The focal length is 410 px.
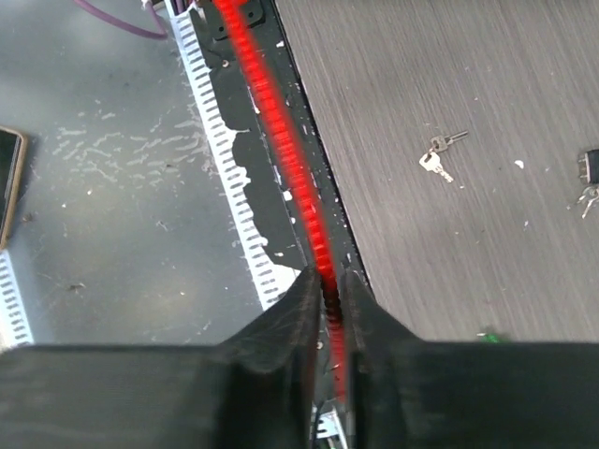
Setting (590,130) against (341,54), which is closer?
(590,130)

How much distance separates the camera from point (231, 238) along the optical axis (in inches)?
19.53

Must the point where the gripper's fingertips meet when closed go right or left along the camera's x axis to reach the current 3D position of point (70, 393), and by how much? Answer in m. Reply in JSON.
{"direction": "left", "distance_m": 0.030}

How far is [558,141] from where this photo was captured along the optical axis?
1.274ft

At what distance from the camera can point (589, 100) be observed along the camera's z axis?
0.379 metres

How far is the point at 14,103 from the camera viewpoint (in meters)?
0.592

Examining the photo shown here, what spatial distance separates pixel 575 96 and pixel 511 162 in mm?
89

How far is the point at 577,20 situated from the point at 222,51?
1.284 feet

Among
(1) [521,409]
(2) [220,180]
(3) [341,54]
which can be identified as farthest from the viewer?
(2) [220,180]

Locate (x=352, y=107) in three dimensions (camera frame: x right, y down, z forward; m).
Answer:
(0.060, -0.133, 0.453)

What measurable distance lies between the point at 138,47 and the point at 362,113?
0.305 metres

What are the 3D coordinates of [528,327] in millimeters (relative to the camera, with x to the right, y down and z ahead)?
(239, 108, 399)

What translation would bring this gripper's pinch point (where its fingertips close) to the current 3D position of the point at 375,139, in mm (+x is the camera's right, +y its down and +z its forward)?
(74, -112, 297)

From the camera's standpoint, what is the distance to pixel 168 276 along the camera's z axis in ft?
1.712

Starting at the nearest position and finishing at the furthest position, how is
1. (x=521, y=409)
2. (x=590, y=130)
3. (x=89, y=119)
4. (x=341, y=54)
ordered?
(x=521, y=409) < (x=590, y=130) < (x=341, y=54) < (x=89, y=119)

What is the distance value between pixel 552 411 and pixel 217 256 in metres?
0.488

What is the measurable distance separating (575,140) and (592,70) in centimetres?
7.2

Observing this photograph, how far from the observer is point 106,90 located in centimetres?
54.7

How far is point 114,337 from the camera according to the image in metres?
0.546

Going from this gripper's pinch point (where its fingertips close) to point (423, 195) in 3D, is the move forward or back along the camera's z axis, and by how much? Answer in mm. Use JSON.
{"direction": "forward", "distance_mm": 281}

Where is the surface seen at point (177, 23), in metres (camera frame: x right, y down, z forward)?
(-0.150, -0.249, 0.517)

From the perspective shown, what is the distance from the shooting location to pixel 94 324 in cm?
55.4

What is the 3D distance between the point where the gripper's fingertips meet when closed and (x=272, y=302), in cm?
34.4

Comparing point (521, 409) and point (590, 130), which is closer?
point (521, 409)

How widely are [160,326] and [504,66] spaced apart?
1.649 ft

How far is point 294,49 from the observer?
0.474 m

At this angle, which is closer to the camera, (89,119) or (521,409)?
(521,409)
